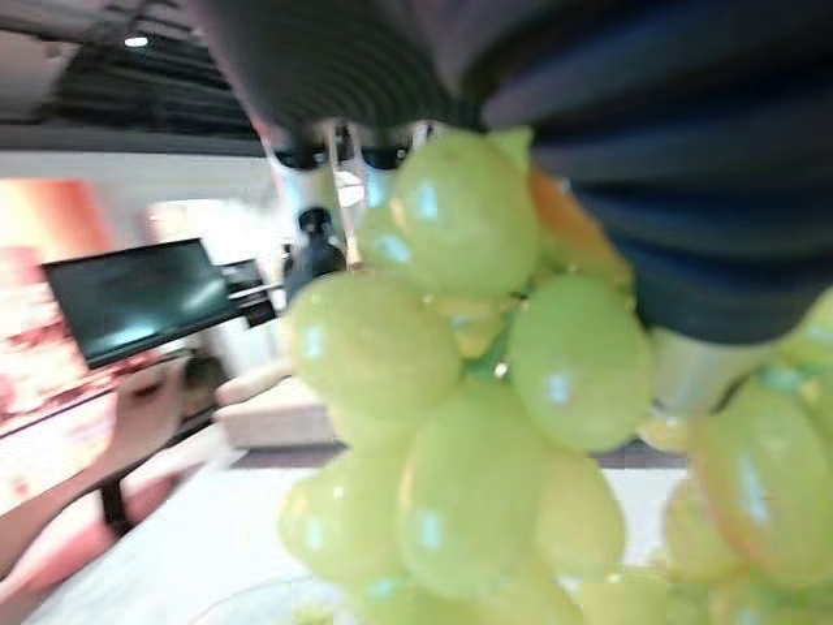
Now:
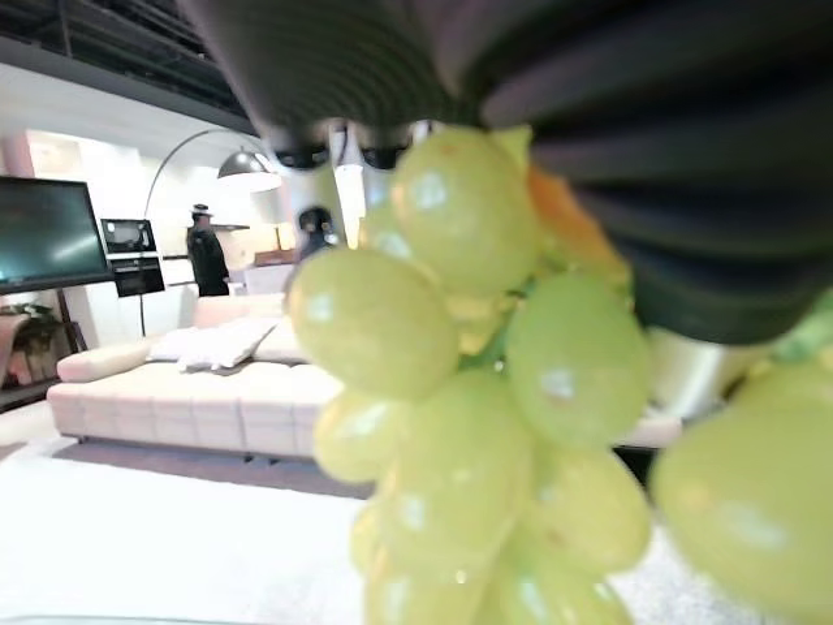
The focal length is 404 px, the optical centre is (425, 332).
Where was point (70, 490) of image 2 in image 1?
[249, 492]
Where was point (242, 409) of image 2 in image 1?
hidden
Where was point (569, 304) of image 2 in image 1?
moved
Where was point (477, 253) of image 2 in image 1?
moved
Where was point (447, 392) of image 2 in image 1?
moved
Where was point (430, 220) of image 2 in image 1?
moved
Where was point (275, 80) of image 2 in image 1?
on the gripper
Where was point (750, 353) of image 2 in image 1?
on the gripper
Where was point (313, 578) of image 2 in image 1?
hidden
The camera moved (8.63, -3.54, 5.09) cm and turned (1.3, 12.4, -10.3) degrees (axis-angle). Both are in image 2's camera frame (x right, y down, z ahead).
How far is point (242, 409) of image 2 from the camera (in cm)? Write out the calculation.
Match in image 1: hidden, so can't triangulate
Depth ≈ 176.0 cm
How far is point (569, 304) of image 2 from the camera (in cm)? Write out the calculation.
Match in image 1: it moved, so can't triangulate
Depth ≈ 7.5 cm
